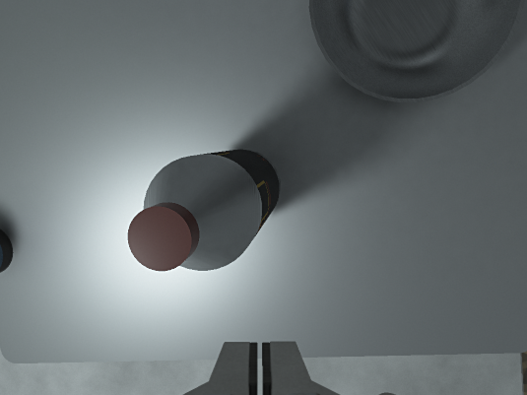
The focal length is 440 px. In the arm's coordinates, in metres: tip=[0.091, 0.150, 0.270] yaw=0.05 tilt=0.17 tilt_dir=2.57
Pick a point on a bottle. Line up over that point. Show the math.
Bottle: at (212, 207)
Going straight down, the gripper lands at: (306, 194)
Error right in the picture ~ -0.042 m
Error up in the picture ~ 0.016 m (measured parallel to the ground, though from here the point appears below the landing spot)
Picture right, in the arm's axes = (cos(yaw), sin(yaw)) = (cos(0.05), sin(0.05)) = (0.999, 0.050)
Picture up, in the arm's axes = (-sin(yaw), cos(yaw)) = (-0.050, 0.999)
Move = error right * picture right + error up * picture up = -0.042 * (0.999, 0.050) + 0.016 * (-0.050, 0.999) = (-0.043, 0.014) m
Target = tip + move = (0.091, 0.150) + (-0.043, 0.014) = (0.048, 0.164) m
Length of the move = sqrt((-0.043)**2 + 0.014**2) = 0.045 m
Lined up before moving (within 0.02 m)? 0.045 >= 0.02, so no
